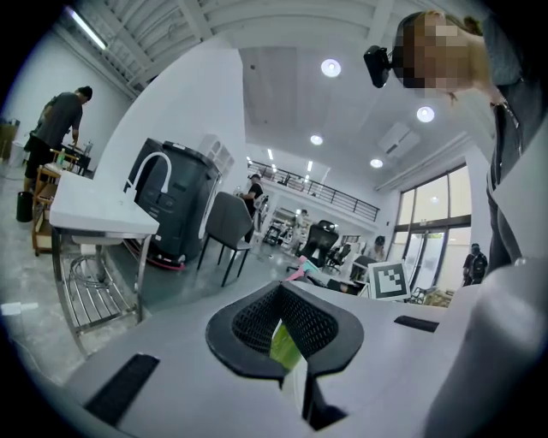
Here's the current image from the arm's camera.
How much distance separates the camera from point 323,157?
636.5 centimetres
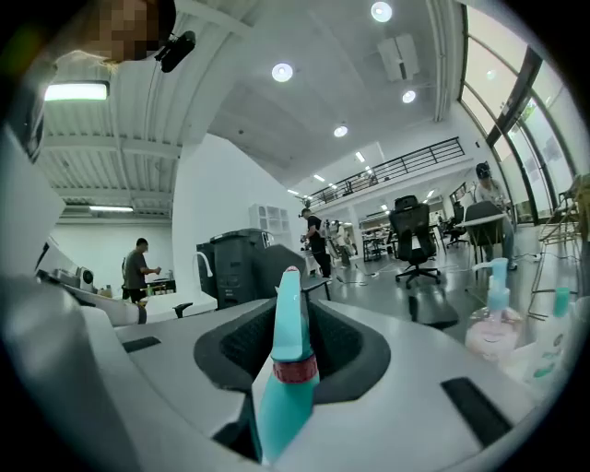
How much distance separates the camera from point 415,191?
425.7 centimetres
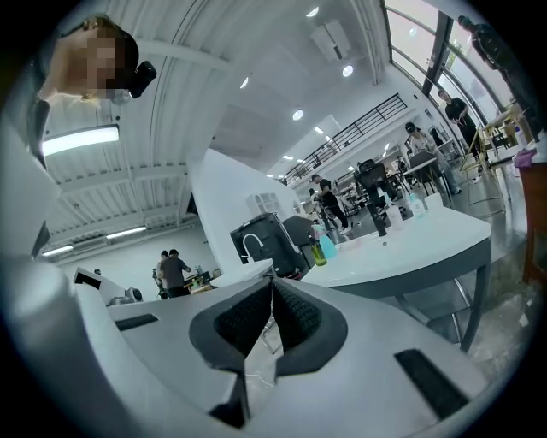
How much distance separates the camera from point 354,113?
450.1 centimetres
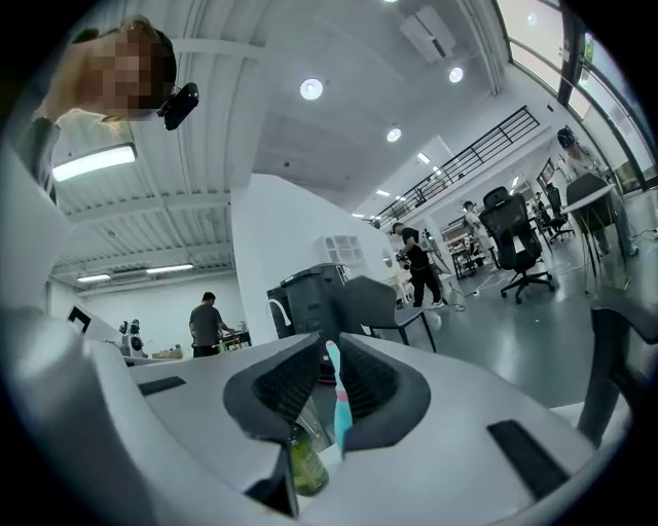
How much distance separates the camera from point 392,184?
652.8 centimetres
